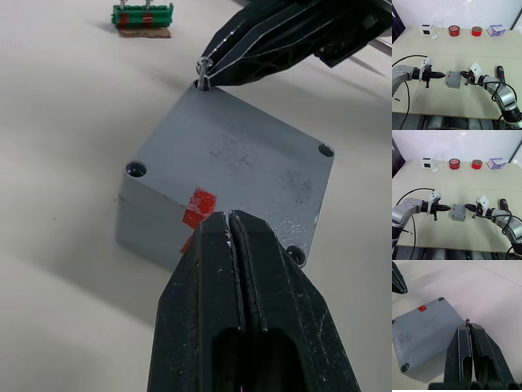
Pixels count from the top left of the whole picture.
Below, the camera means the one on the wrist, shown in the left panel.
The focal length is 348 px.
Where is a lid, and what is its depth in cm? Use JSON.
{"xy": [237, 161], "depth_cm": 14.5}
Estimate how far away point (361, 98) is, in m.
0.322
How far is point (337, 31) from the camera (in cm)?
16.1
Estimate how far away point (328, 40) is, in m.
0.164
